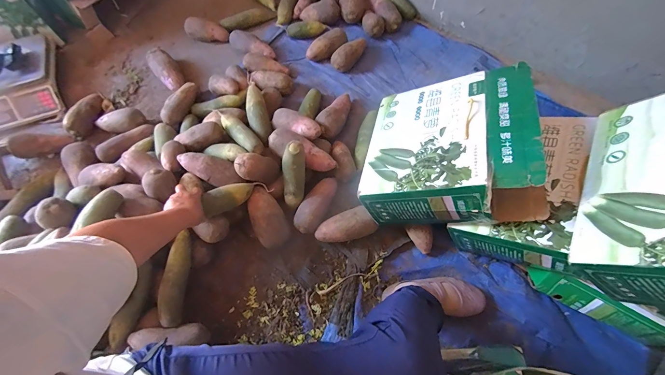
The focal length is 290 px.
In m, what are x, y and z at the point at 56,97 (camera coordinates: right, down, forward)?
(-0.885, -0.287, 0.941)

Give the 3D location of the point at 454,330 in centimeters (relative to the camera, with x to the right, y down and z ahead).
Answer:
(29.0, 33.9, 69.4)

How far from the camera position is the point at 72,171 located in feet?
2.66

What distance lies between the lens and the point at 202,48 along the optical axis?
1.09 meters

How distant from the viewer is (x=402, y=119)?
726mm

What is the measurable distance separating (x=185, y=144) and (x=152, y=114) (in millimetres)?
291

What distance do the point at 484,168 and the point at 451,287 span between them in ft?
0.99

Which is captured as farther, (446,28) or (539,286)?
(446,28)

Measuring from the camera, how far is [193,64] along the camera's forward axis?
1.08m

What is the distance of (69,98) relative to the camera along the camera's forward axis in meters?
1.01

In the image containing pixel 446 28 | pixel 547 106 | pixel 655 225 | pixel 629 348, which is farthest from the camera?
pixel 446 28

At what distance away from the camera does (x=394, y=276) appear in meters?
0.74

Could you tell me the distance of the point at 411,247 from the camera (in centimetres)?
76.6

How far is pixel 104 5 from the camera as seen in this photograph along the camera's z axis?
1061 millimetres

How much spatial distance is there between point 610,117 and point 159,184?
3.211 feet

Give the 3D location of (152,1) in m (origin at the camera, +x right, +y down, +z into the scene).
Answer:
(-0.758, -0.785, 1.236)

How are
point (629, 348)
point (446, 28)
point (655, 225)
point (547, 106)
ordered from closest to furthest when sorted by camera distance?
point (655, 225)
point (629, 348)
point (547, 106)
point (446, 28)

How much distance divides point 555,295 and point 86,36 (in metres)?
1.64

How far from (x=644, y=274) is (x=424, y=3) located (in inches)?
38.87

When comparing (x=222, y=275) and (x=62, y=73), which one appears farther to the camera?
(x=62, y=73)

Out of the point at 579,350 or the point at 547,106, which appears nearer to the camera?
the point at 579,350

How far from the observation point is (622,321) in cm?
59.3

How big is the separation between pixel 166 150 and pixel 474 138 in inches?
28.82
